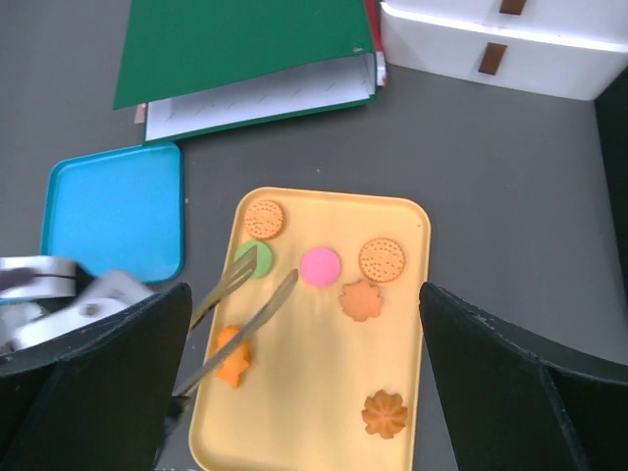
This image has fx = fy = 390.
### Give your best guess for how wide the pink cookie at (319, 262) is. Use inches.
1.7

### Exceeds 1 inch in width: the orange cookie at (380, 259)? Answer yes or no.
yes

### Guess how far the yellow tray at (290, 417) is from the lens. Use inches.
15.3

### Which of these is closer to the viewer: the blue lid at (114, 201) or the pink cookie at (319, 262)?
pink cookie

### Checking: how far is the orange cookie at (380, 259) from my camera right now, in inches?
16.3

